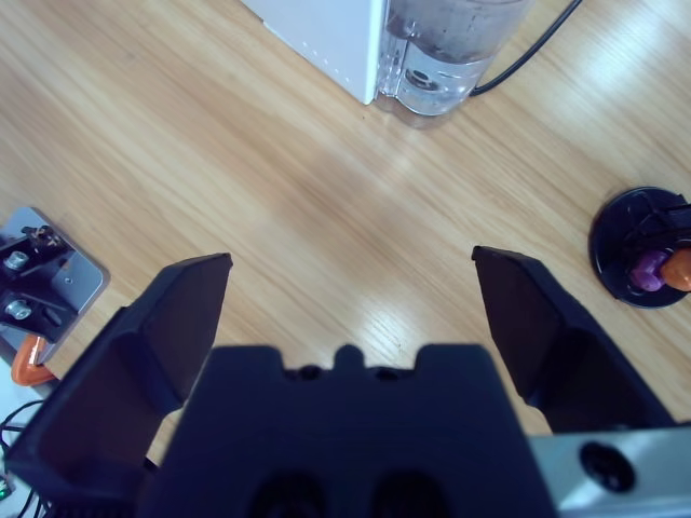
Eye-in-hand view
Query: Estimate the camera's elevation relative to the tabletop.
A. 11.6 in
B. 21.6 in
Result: A
